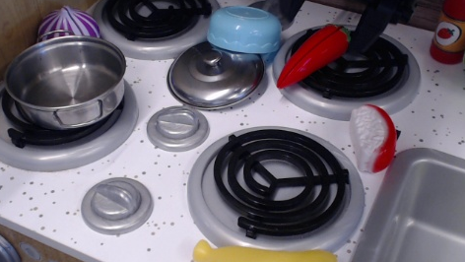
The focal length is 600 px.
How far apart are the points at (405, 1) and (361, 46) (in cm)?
4.6
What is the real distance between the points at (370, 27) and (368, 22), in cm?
0.4
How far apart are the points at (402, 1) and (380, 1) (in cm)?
1.6
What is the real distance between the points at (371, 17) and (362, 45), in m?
0.030
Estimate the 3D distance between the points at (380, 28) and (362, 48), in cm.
2.8
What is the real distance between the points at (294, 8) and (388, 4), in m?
0.073
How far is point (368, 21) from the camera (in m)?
0.381
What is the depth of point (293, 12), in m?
0.422
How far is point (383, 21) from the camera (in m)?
0.374
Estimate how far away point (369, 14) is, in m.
0.376
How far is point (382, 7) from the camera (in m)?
0.368
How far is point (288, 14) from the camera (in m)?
0.419
